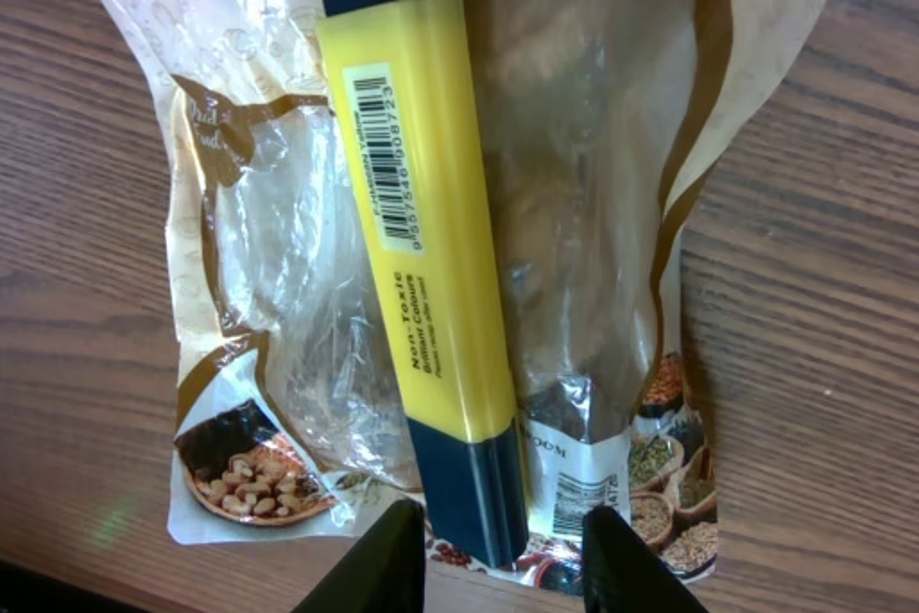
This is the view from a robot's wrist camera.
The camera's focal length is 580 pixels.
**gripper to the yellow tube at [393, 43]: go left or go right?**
left

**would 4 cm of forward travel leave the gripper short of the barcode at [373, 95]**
no

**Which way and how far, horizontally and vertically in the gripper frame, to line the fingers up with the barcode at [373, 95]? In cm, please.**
2.1 left, 6.5 up

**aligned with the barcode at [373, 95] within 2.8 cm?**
no

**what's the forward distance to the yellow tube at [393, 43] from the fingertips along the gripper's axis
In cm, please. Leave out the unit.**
2.0

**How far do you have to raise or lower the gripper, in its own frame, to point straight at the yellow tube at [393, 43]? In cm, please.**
7.3 up

